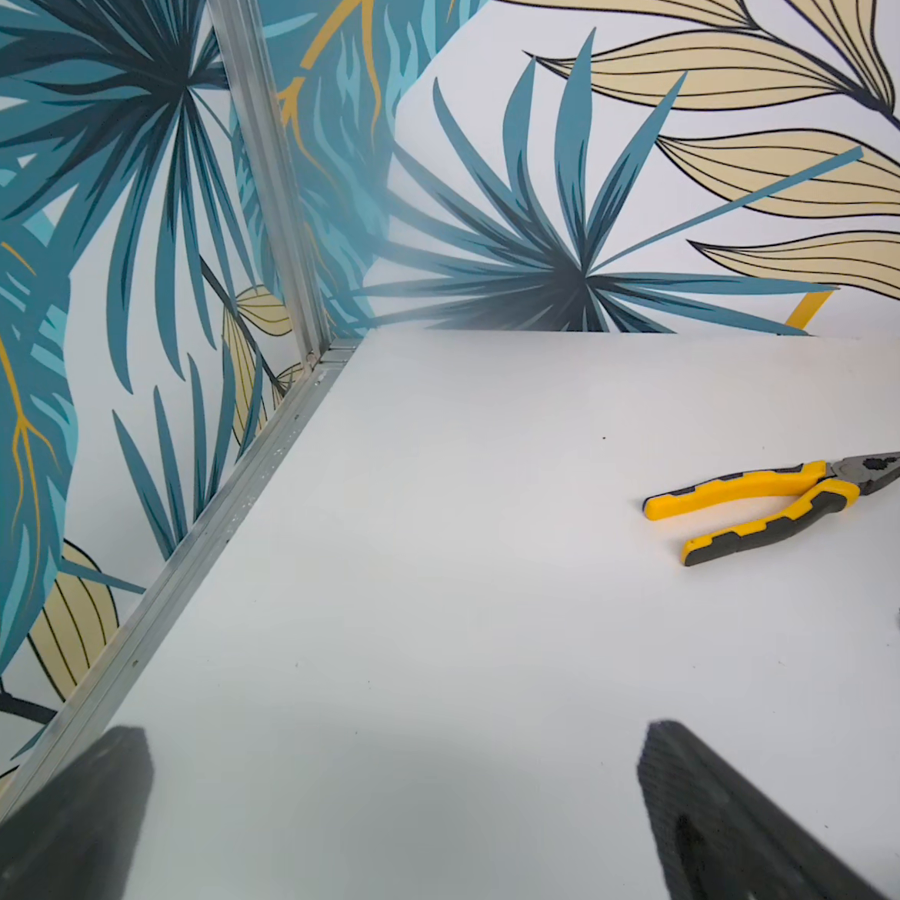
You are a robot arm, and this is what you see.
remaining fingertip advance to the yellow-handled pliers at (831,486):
221 mm
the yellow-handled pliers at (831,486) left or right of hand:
right
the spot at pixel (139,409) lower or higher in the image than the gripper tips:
higher
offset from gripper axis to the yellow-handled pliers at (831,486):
right: 280 mm, down: 80 mm
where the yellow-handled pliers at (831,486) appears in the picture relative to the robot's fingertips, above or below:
above
